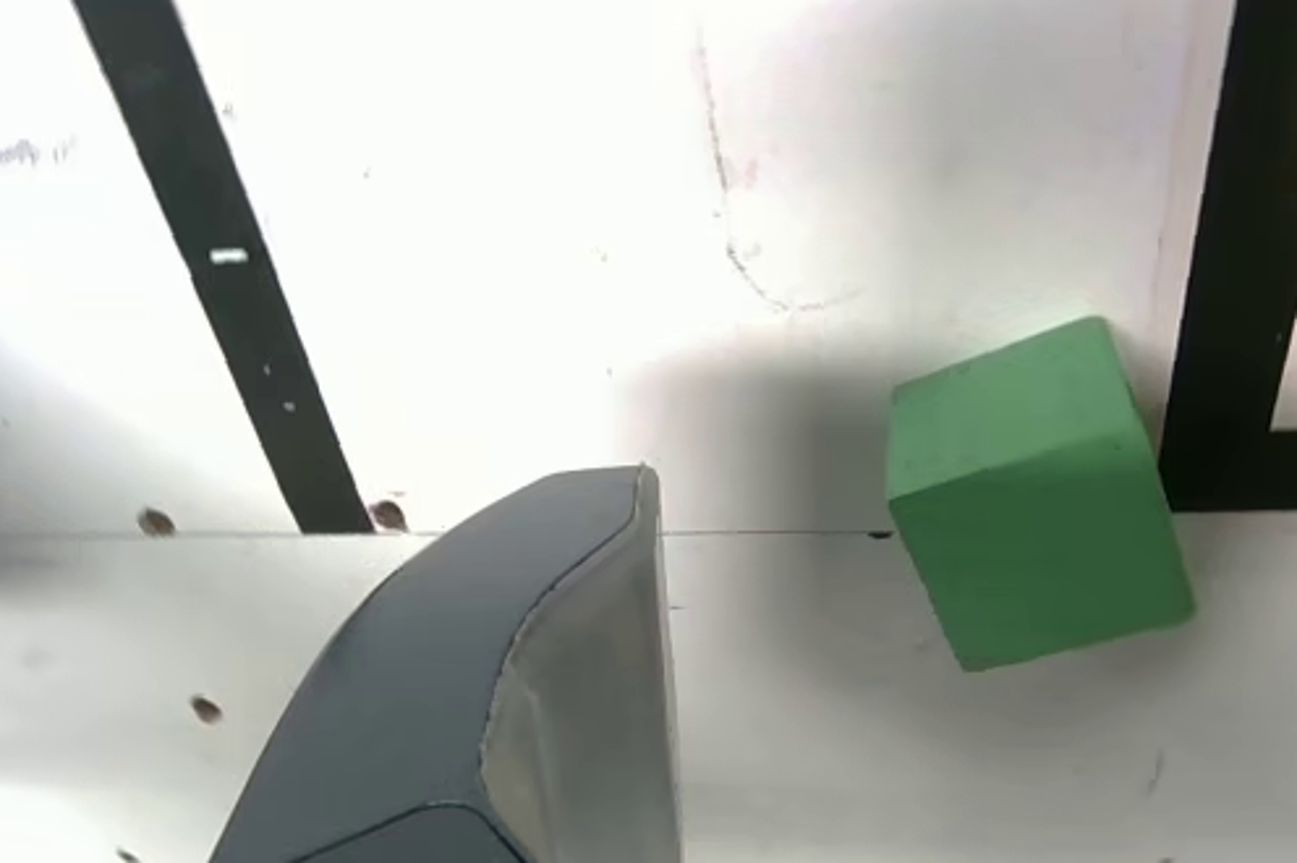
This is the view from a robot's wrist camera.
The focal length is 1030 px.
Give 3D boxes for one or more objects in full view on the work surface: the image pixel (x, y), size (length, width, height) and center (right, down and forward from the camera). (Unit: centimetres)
1. green cube: [1028, 503], [4.0, 3.8, 4.2], [6.7, 0.9, 17.9] cm

